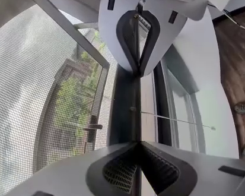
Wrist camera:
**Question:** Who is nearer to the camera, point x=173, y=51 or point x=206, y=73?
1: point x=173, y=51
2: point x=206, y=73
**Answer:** 1: point x=173, y=51

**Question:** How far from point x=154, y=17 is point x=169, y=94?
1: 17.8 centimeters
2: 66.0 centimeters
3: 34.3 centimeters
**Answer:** 1: 17.8 centimeters

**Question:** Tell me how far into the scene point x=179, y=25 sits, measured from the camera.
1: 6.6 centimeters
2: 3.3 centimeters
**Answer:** 1: 6.6 centimeters

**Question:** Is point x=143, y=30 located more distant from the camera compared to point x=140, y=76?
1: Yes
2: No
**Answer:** 1: Yes

